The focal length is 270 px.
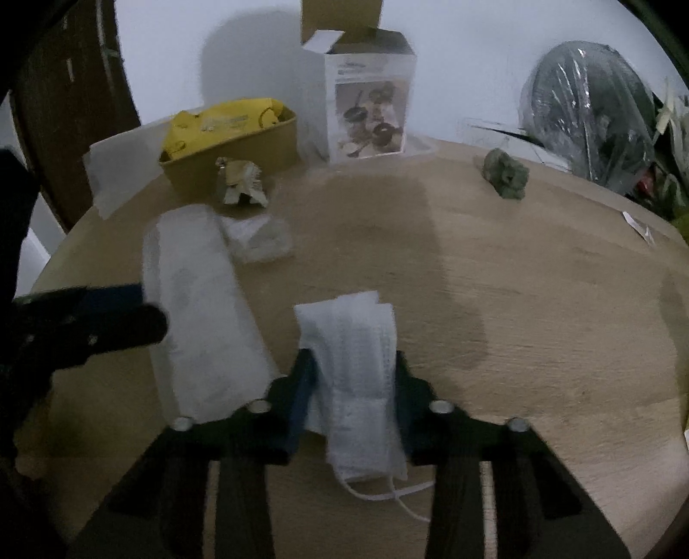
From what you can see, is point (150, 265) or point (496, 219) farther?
point (496, 219)

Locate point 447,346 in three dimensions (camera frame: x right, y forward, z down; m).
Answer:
(0.054, 0.135, 0.033)

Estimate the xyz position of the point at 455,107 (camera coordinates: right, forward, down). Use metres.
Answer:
(0.240, 0.456, -0.407)

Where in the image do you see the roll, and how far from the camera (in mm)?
[202, 310], 130 mm

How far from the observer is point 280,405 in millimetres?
78

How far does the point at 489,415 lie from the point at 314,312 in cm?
10.3

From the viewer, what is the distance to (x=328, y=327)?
0.116m

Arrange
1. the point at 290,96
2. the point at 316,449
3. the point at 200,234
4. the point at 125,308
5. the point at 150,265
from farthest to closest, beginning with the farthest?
the point at 290,96 > the point at 200,234 > the point at 150,265 > the point at 316,449 > the point at 125,308

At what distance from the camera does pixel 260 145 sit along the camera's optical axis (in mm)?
228

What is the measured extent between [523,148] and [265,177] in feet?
1.892

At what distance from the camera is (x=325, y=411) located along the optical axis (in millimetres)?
102

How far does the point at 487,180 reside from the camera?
0.242m

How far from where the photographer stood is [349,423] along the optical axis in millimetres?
97

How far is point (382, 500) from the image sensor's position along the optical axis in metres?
0.088

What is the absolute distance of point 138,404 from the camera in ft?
0.373

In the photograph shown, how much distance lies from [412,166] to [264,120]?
0.561 feet

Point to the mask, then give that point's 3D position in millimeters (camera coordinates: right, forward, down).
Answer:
(353, 366), at (2, 108, 34)

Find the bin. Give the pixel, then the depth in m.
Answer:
(241, 150), 0.222 m

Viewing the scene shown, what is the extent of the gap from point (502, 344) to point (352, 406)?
9.4 cm
